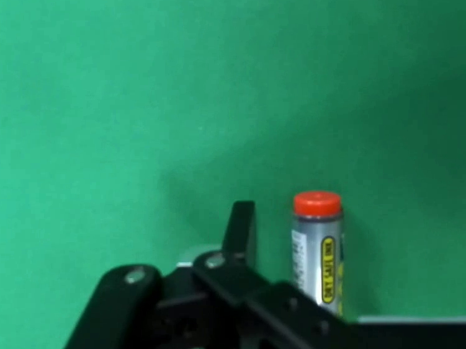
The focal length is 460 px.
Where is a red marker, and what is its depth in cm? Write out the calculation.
Location: (316, 251)
Edge pixels: (292, 253), (342, 253)
Span in pixels = 342 - 292 = 50 px
True span ≈ 1.8 cm
Distance = focal length × true span / span in pixels = 460 × 1.8 / 50 = 16.6 cm
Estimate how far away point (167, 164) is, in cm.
16.7
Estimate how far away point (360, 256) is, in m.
0.178
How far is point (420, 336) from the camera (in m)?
0.092
